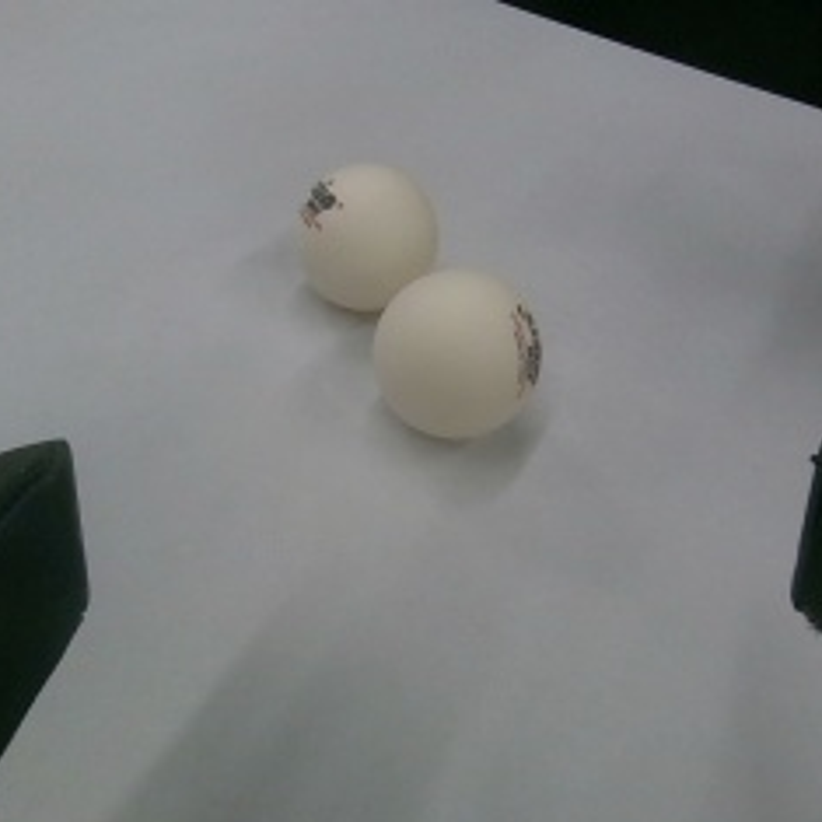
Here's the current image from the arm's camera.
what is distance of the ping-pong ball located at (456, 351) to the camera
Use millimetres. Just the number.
164
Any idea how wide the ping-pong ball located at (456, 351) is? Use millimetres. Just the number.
37
